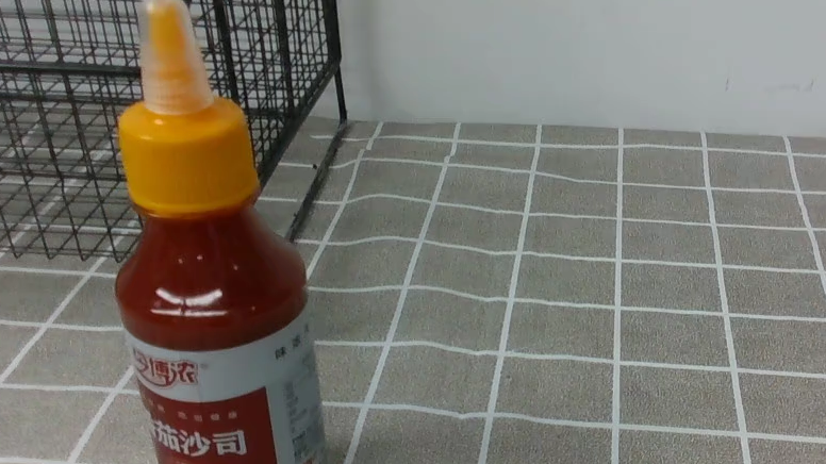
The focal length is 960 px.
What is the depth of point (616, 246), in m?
0.463
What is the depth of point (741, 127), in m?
0.562
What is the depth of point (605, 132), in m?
0.560
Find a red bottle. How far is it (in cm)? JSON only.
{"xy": [210, 290], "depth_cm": 25.2}
